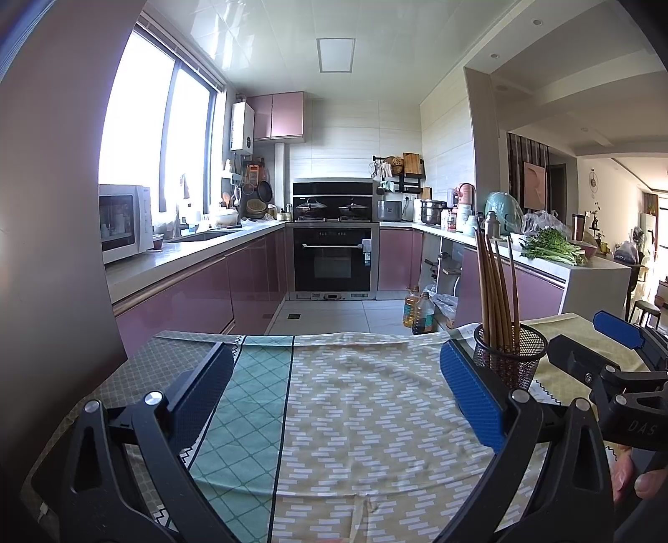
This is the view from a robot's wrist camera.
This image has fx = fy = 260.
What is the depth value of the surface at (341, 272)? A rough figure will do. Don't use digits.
Two hundred fifty-three centimetres
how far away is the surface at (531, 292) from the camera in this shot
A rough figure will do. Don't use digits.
Seventy-seven centimetres
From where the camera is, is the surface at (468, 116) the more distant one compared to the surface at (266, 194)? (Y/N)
N
